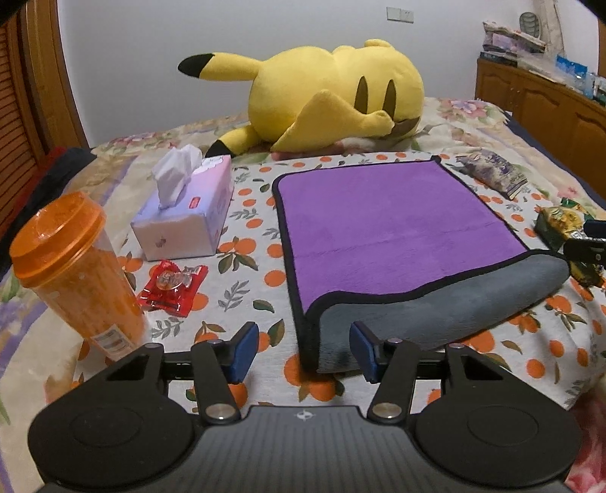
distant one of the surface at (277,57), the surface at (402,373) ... surface at (277,57)
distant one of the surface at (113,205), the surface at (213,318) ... surface at (113,205)
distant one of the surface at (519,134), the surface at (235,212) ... surface at (519,134)
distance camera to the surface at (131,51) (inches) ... 39
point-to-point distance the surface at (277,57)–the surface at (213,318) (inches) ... 20
